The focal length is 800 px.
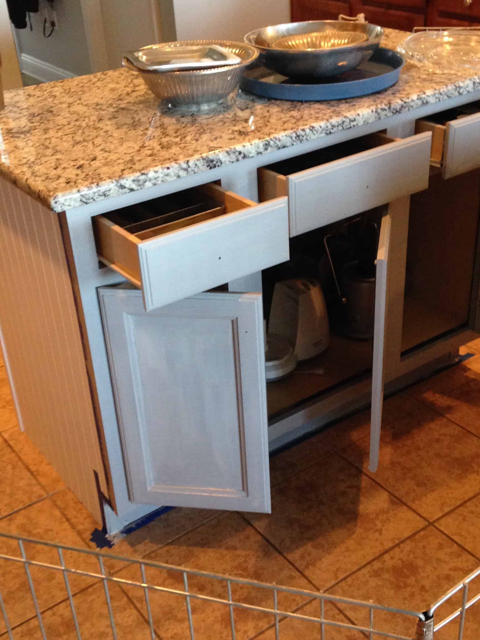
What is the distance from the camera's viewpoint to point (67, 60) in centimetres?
460

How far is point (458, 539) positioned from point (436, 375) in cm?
65

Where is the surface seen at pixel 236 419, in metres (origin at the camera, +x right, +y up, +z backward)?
(-0.01, -0.20, -1.58)

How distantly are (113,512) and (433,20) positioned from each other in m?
2.47

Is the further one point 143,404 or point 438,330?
point 438,330

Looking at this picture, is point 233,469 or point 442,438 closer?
point 233,469

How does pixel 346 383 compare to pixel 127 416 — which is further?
pixel 346 383

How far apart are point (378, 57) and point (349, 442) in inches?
37.4

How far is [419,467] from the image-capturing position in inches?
76.0

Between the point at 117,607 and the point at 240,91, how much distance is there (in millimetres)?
1122

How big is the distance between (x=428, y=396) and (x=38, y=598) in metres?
1.14

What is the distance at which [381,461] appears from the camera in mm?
1962

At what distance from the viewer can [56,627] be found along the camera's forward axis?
1.56 m

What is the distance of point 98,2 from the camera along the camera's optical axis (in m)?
4.14

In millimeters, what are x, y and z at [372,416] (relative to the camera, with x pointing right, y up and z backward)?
(282, -205, -1697)

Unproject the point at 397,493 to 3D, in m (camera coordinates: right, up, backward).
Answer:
(0.37, -0.41, -1.85)

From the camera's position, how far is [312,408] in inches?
77.0

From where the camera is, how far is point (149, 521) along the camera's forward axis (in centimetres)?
183

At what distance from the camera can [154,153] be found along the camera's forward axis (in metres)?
1.44

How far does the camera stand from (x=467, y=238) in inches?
82.8

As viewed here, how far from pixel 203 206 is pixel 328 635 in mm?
857

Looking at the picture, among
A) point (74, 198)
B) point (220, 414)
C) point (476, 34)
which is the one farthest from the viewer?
point (476, 34)

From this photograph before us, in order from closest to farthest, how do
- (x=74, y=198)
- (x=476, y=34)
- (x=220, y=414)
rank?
(x=74, y=198)
(x=220, y=414)
(x=476, y=34)
